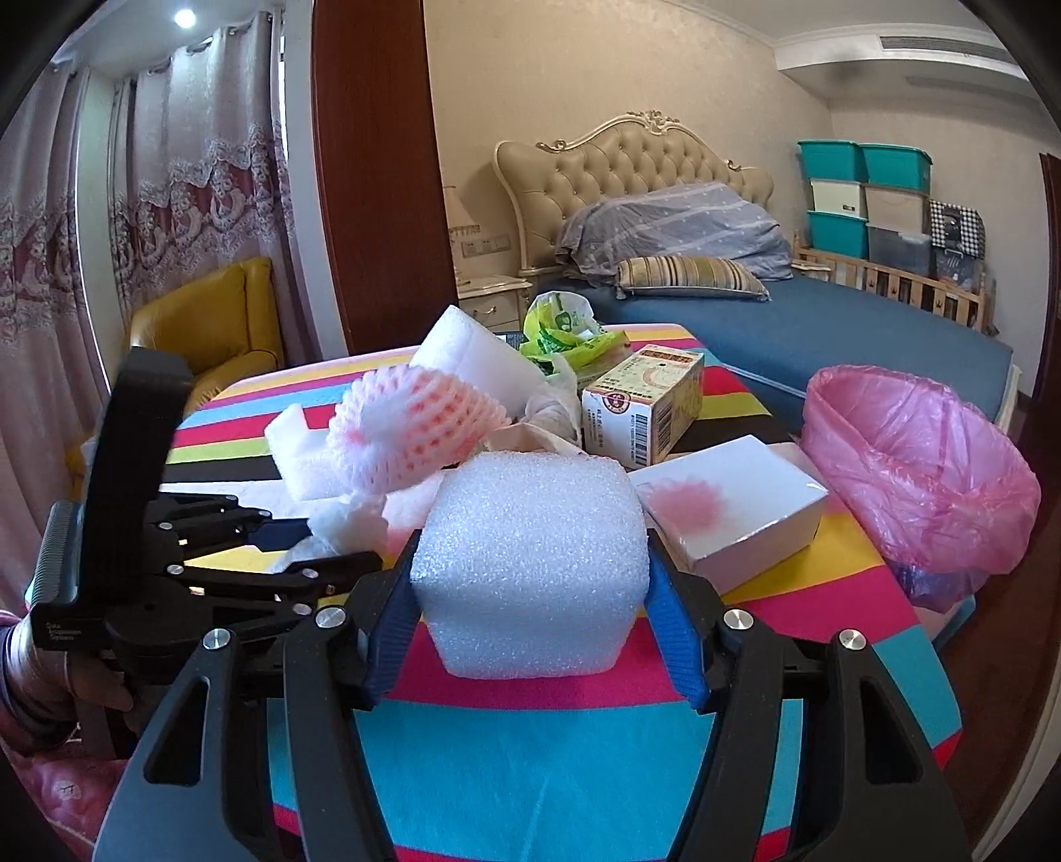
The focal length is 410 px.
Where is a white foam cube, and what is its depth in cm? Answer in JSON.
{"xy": [531, 557], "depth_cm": 10.3}
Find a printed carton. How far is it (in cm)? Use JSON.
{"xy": [650, 412], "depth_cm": 23.1}
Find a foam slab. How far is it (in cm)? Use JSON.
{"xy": [471, 352], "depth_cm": 24.4}
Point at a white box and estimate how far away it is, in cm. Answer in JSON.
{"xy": [730, 511], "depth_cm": 16.7}
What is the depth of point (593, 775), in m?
0.105
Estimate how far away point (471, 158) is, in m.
1.708
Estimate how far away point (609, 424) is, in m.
0.255
